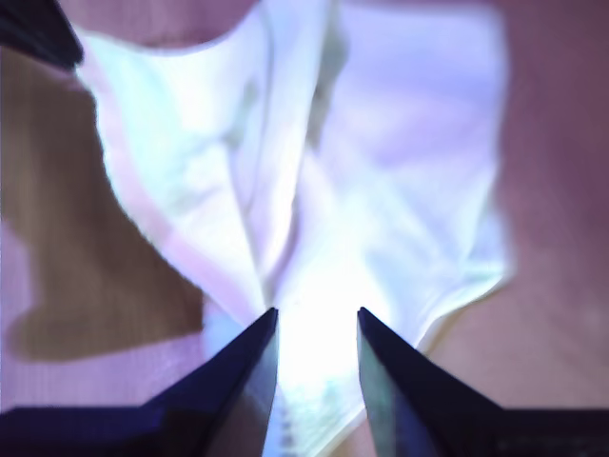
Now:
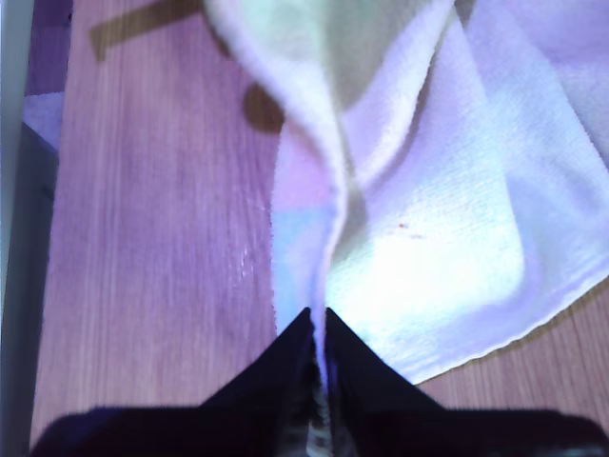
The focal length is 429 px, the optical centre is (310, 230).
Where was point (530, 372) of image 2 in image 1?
hidden
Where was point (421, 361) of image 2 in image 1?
[326, 405]
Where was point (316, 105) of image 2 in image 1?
[216, 214]
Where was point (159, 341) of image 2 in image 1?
hidden
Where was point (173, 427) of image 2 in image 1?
on the gripper
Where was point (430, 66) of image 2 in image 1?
[297, 178]
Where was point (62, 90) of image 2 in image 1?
out of view
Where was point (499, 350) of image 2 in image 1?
hidden
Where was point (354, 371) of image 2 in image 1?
on the gripper
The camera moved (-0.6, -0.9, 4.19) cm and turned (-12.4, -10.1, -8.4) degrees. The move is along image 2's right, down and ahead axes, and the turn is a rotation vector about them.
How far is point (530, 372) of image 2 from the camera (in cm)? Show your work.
In image 1: hidden, so can't triangulate
Estimated depth: about 15.5 cm
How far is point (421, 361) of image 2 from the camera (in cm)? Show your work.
In image 1: (326, 405)
Lens distortion: small
Corrected for the turn = (326, 405) rotated by (12.4, 10.1, 8.4) degrees = (381, 312)
Shift in y = 312 - 361 = -49 px
Pixels from centre = 312 - 230 = 82 px
Depth = (focal length * move down - pixels from centre * move ahead) / shift = (429 * (-0.9) - 82 * 4.19) / (-49) = (-386.1 - 343.58) / (-49) = -729.68 / (-49) = 14.9 cm
